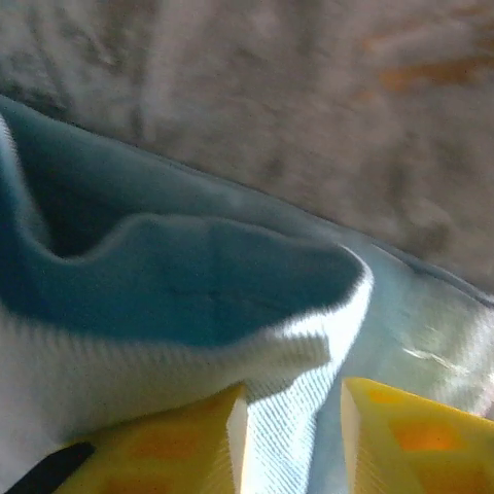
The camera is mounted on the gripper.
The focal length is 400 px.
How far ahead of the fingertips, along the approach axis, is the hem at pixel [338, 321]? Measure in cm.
0.9 centimeters
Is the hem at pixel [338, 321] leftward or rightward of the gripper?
Right
